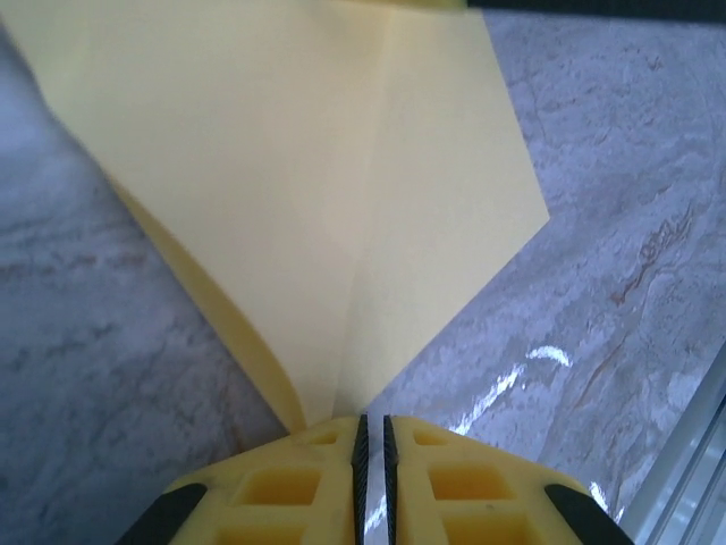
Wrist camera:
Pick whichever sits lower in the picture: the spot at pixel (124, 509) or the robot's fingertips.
the spot at pixel (124, 509)
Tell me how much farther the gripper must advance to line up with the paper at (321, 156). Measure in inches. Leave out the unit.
0.8
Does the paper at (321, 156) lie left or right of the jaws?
left
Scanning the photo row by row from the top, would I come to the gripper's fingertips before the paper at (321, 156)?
no
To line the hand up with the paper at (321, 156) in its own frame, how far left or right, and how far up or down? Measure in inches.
left 0.4 / up 2.2
